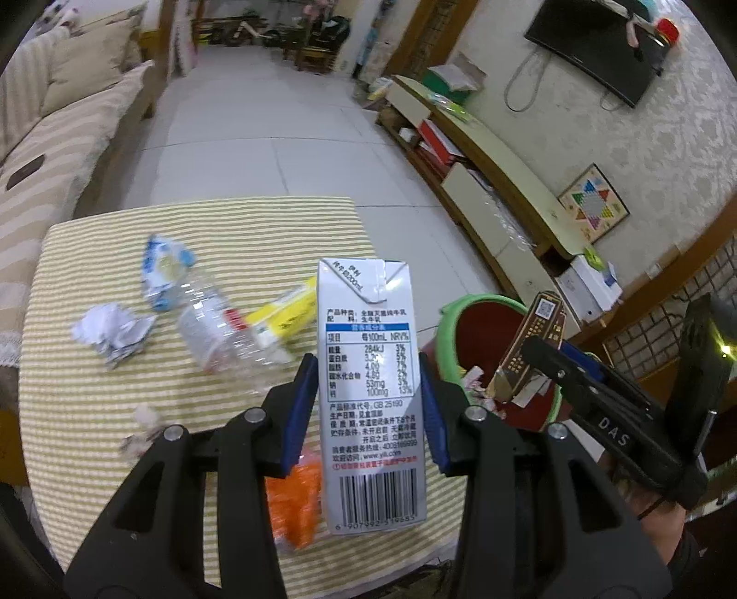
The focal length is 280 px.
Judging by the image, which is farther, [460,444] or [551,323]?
[551,323]

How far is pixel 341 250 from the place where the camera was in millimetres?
397

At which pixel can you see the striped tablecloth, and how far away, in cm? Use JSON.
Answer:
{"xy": [184, 414], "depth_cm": 21.2}

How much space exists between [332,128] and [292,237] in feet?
4.941

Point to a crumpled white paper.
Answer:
(113, 332)

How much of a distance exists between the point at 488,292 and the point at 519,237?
0.281m

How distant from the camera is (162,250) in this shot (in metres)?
0.258

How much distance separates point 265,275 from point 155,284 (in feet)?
0.445

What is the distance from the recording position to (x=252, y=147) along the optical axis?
1202 mm

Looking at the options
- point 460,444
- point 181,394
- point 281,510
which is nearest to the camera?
point 460,444

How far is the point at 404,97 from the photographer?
145.4 centimetres

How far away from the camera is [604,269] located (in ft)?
2.957

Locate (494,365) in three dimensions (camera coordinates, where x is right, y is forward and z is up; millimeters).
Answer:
(244, 496, -147)

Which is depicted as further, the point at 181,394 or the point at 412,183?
the point at 412,183

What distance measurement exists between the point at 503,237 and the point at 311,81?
2214 mm

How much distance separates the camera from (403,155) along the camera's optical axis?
1.627 metres

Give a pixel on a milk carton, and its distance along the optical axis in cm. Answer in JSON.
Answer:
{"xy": [371, 368], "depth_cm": 10.1}

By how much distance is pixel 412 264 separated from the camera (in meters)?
1.101

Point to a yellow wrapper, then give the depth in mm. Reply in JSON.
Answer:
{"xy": [281, 317], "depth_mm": 272}

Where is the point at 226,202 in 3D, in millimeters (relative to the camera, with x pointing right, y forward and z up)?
(-211, 371, 128)

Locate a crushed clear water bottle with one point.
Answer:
(216, 332)

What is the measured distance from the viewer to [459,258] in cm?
122.9
